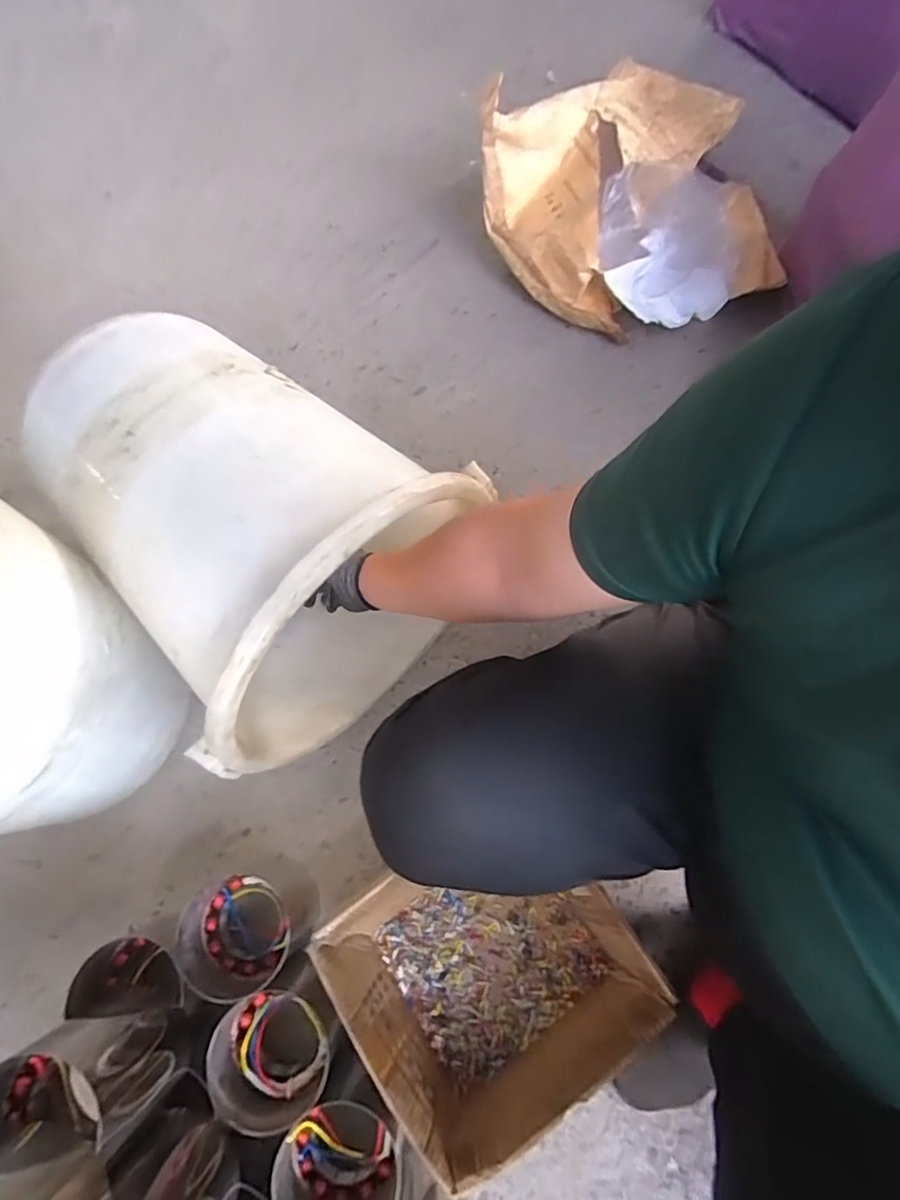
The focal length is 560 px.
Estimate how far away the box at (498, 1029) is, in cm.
67.0
